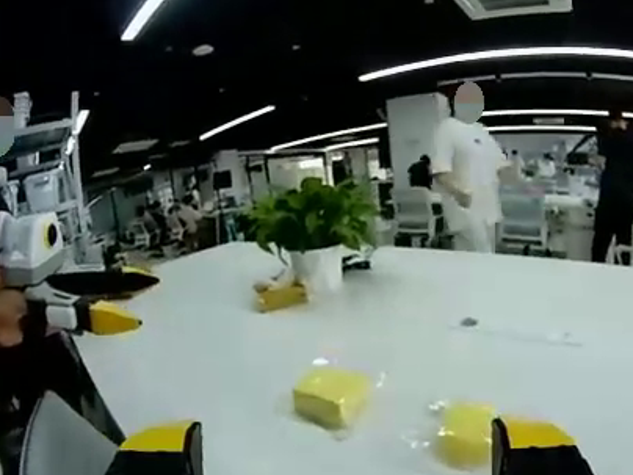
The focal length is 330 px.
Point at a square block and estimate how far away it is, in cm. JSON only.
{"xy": [332, 395], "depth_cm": 41.9}
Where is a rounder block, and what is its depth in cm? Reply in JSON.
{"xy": [466, 433], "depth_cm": 32.4}
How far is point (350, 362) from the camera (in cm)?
56.8
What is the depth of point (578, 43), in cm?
232.6
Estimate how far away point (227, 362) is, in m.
0.601
